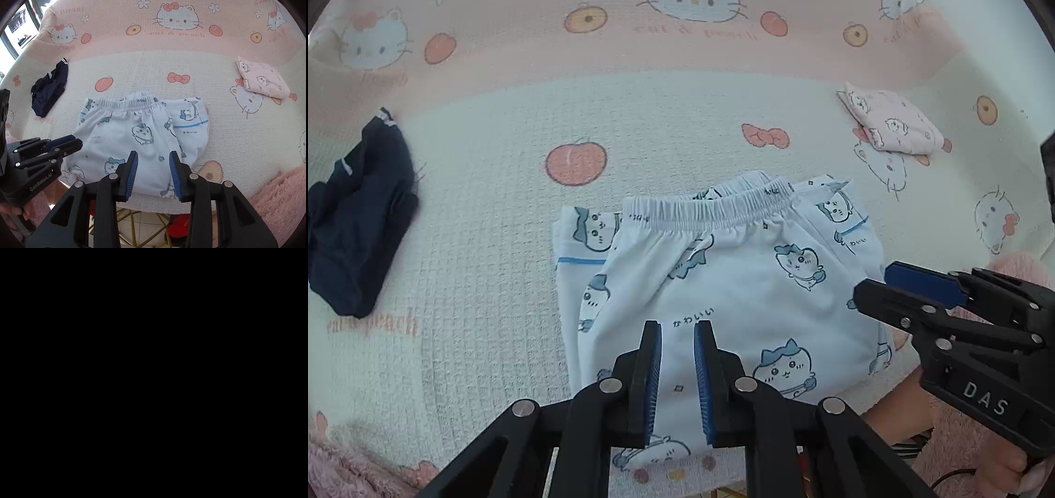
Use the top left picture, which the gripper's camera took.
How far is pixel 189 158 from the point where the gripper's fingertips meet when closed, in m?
0.097

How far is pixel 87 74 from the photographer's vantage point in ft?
1.188

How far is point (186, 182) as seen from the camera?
0.249 feet

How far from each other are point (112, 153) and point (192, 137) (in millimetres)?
148

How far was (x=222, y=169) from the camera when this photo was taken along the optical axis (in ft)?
0.642

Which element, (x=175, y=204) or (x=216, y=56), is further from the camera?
(x=216, y=56)

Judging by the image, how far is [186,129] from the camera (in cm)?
22.0

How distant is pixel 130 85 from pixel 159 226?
0.881 meters

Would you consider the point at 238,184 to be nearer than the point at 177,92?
Yes

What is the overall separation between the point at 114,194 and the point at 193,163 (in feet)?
0.539

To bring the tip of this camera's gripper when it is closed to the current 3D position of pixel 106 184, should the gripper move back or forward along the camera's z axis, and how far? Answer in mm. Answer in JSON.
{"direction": "back", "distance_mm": 59}

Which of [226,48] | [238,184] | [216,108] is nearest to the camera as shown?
[238,184]

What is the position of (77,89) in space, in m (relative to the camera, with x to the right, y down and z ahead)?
(-0.263, -0.139, 0.334)

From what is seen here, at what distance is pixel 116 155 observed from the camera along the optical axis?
0.641 ft

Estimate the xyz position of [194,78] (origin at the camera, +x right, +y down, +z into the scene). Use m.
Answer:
(0.115, -0.140, 0.295)

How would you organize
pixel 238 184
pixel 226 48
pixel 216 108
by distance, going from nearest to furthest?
pixel 238 184 < pixel 216 108 < pixel 226 48

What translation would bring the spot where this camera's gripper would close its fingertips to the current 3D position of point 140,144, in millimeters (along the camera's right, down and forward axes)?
(-23, -10, 70)

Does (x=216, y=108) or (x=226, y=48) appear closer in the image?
(x=216, y=108)

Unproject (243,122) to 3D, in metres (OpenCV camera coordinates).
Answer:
(0.222, -0.015, 0.227)

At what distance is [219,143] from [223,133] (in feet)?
0.084

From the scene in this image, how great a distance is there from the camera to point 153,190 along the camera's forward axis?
17.0 centimetres

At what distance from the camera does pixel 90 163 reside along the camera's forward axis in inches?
7.58

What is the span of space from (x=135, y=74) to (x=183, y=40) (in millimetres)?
290

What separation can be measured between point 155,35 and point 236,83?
388mm

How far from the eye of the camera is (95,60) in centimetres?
39.4

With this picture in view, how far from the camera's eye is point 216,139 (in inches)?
8.73

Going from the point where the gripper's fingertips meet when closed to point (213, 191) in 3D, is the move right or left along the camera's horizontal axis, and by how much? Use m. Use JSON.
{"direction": "right", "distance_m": 0.042}
